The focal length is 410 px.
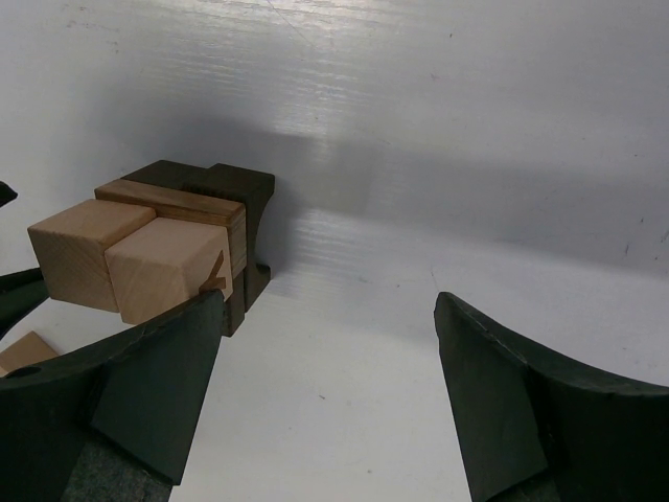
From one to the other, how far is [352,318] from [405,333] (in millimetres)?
28

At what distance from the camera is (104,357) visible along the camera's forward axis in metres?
0.085

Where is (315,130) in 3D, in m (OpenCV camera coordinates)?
(-0.012, -0.050, 0.173)

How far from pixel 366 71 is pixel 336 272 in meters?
0.093

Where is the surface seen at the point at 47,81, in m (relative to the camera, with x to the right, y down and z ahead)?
(-0.140, -0.080, 0.193)

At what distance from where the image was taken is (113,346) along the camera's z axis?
9.3cm

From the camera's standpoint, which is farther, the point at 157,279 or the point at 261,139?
the point at 261,139

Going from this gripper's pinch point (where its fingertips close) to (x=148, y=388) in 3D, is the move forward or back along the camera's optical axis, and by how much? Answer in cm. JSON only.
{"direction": "back", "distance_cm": 5.4}

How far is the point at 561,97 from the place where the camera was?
145 mm

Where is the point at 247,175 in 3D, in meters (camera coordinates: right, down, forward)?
(-0.042, -0.033, 0.182)

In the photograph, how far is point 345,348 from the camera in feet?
0.739

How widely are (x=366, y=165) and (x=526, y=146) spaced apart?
63 mm

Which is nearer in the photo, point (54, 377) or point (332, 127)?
point (54, 377)

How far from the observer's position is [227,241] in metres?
0.155

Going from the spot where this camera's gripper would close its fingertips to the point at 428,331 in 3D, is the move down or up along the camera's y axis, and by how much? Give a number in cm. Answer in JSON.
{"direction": "down", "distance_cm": 2.3}

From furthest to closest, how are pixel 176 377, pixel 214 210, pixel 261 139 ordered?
pixel 261 139
pixel 214 210
pixel 176 377

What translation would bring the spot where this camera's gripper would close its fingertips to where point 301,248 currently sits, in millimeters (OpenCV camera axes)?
(-15, -19, 53)

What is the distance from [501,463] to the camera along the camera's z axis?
3.38 inches

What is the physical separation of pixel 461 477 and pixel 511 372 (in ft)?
0.691

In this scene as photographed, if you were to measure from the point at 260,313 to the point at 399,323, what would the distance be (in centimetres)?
7.7

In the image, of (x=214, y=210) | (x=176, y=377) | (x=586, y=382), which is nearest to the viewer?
(x=586, y=382)

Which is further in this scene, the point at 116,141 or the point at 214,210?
the point at 116,141

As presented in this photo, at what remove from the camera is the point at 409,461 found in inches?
10.08

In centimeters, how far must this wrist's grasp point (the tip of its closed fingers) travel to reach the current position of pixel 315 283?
6.2

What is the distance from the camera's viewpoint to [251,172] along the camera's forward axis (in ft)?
0.609

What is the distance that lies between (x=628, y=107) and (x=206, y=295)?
159mm

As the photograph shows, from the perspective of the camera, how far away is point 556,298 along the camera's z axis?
18.1 centimetres
